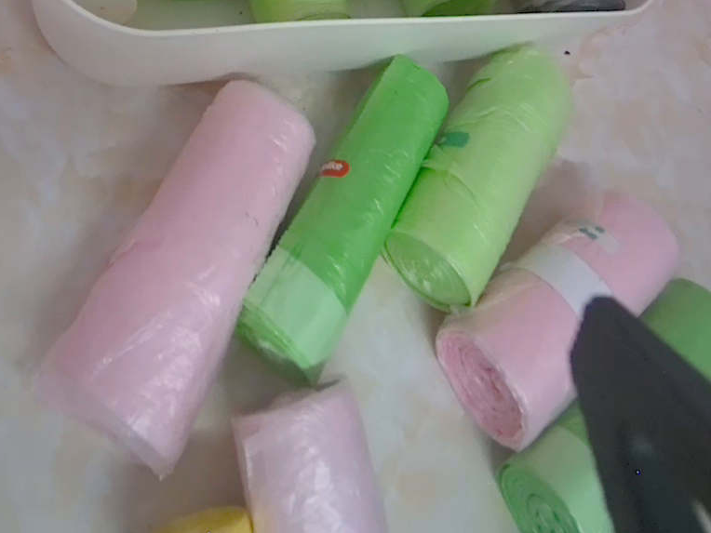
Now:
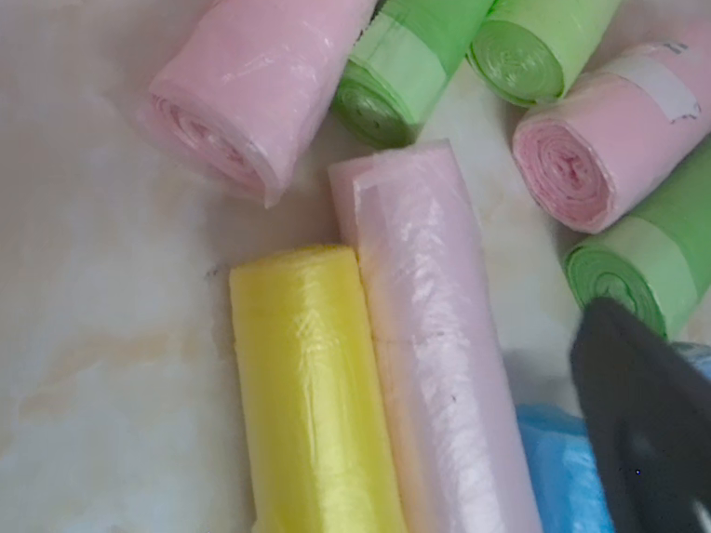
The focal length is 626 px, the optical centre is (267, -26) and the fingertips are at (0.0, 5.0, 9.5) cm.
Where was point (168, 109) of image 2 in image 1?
[64, 380]
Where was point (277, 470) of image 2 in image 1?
out of view
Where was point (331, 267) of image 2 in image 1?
out of view
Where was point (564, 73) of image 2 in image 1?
[468, 285]
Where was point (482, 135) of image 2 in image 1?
[405, 343]
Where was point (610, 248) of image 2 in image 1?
[532, 470]
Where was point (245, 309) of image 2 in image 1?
out of view
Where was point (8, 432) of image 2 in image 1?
out of view
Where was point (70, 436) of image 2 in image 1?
out of view
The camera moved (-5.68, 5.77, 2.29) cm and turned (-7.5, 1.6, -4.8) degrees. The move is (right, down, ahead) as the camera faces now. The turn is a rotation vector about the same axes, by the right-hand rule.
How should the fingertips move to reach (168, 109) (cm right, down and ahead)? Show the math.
In image 1: (64, 380)
Lens distortion: small, but non-square pixels can throw off triangulation
Depth by eye ≈ 22.2 cm
Right of the camera ≈ -3.5 cm
Down from the camera ≈ 4.5 cm
From the fingertips = (right, down, depth) - fingertips = (-3.5, 4.5, 22.2) - (0.0, 5.0, 9.5) = (-3.5, -0.5, 12.7) cm
Between the fingers? no
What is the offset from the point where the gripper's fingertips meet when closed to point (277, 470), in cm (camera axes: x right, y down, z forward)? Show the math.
In image 1: out of view, so can't triangulate
Depth by eye ≈ 17.8 cm
Right of the camera ≈ 0.3 cm
Down from the camera ≈ 13.2 cm
From the fingertips = (right, down, depth) - fingertips = (0.3, 13.2, 17.8) - (0.0, 5.0, 9.5) = (0.3, 8.2, 8.3) cm
Between the fingers? no
